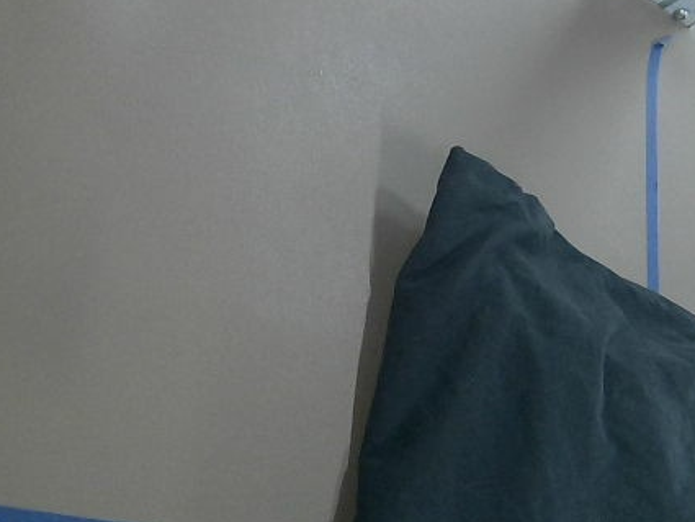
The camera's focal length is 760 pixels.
(1) checking depth order, the point at column 517, row 18 or the point at column 445, row 481 nearer the camera? Answer in a sentence.
Solution: The point at column 445, row 481 is closest.
(2) checking depth order, the point at column 677, row 300 or the point at column 525, row 292 nearer the camera? Answer in a sentence.
Solution: The point at column 525, row 292 is closest.
(3) Give me the direct distance from the point at column 247, row 77 to the point at column 437, row 189. Answer in centimeters. Tell me briefly.
Solution: About 9.4 centimetres.
(4) Please report the distance between the lens and the point at column 437, row 189. Answer in centimeters. Answer in a sentence.
Solution: It's 33.6 centimetres away.
(5) From this vantage point, how far off is the point at column 280, row 72? Answer in centimeters. Tell me briefly.
Solution: Looks like 33.8 centimetres.
(6) how far away is the point at column 247, row 77 from the camera in this shot
Answer in centimeters. Tell me briefly.
Solution: 32.8 centimetres from the camera.
(7) What is the direct line distance between the point at column 677, row 300 and the point at column 445, row 481? Answer in centimeters. Tell me briefly.
Solution: About 21.9 centimetres, straight-line.
(8) Estimate how far the point at column 525, row 292 lies from the point at column 517, row 18 in the physical scene. Answer in centimeters. Tell me briefly.
Solution: 17.5 centimetres or so.
